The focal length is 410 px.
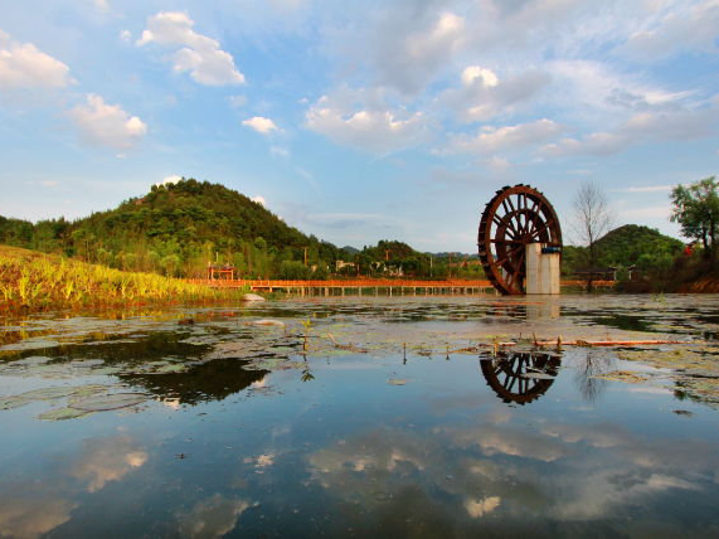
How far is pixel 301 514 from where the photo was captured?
4.14 feet

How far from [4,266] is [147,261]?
12.2 metres

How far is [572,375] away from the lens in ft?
9.64

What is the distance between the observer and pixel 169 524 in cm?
122

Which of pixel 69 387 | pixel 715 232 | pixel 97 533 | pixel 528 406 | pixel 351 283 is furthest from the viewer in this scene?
pixel 351 283

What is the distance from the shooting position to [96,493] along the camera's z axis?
140cm

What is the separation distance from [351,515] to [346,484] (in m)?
0.18

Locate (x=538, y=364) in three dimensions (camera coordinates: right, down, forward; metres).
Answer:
(1.46, 0.78, 3.33)

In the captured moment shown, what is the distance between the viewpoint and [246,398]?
2.44 m

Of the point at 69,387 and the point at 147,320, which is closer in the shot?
the point at 69,387

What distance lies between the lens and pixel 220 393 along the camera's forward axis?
254cm

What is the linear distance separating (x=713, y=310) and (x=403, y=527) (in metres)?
10.9

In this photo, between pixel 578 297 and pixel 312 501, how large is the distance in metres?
19.2

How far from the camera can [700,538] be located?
44.5 inches

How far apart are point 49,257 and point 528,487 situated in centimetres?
1466

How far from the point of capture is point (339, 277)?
172 ft

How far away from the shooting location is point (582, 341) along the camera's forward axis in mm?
4302

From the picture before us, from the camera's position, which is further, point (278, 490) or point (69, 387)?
point (69, 387)

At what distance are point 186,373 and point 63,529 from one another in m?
1.93

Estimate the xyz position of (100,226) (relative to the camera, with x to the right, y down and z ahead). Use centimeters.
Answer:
(-3735, -620, 5827)

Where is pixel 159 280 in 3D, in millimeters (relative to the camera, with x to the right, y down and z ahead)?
(-6561, 360, 13263)

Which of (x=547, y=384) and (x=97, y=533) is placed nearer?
(x=97, y=533)

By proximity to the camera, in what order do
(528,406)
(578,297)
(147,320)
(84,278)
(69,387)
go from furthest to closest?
(578,297) → (84,278) → (147,320) → (69,387) → (528,406)
